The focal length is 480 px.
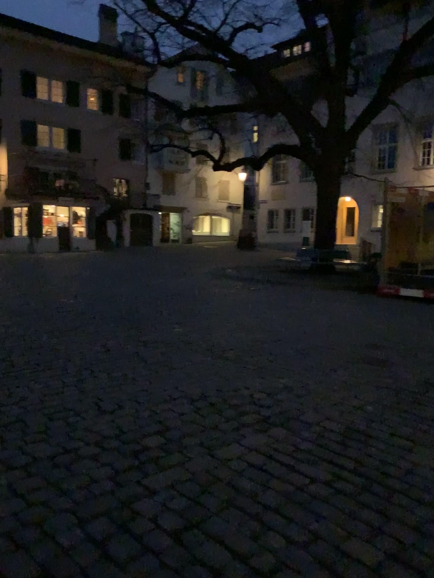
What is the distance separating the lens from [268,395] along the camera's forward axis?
3.89 metres

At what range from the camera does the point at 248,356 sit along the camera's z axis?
16.3 feet

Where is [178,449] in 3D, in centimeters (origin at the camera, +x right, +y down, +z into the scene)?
(-23, 102, 292)

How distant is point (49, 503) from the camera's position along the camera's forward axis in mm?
2326

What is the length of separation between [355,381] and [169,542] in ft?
8.73

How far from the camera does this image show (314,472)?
8.84 ft

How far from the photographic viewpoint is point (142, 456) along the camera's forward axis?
282 centimetres

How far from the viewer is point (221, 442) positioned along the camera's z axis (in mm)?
3027

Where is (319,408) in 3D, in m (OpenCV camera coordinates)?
(0.78, 0.96, 3.63)

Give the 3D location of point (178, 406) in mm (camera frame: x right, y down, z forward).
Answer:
(-283, 933, 3607)

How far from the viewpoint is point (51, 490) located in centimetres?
244

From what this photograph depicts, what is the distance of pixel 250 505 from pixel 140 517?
21.1 inches

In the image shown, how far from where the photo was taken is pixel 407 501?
244 centimetres

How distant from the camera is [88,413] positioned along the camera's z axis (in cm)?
341

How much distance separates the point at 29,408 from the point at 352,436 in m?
2.27
